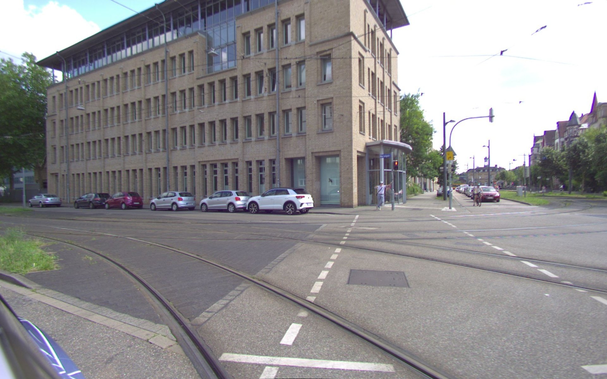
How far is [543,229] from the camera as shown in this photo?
10375mm

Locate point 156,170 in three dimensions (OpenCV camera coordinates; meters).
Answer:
(-14.05, -1.78, 31.15)

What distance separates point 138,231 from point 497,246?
1127cm

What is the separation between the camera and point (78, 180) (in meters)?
38.7

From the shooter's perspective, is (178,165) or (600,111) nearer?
(178,165)

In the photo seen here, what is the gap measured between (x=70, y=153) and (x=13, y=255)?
40.2 m

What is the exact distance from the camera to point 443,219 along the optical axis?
550 inches

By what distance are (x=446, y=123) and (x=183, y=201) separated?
86.5 feet

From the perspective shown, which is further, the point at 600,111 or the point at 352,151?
the point at 600,111

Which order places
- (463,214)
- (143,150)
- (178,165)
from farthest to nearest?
(143,150) → (178,165) → (463,214)

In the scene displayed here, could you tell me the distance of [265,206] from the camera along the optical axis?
729 inches

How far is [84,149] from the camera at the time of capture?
1484 inches

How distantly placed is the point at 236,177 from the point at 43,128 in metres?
38.3

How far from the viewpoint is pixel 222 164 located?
26822 mm

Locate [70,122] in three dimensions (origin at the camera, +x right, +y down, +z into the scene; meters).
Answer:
(-28.33, -8.04, 39.20)

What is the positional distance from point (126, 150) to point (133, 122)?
126 inches

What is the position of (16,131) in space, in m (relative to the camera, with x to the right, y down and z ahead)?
(-36.66, -7.23, 41.00)

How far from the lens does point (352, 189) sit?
20593 mm

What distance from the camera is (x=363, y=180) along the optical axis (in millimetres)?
23188

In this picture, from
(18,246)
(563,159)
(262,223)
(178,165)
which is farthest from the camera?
(563,159)

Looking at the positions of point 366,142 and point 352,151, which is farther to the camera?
point 366,142

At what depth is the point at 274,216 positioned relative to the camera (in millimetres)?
16788

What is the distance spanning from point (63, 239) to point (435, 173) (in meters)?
33.5
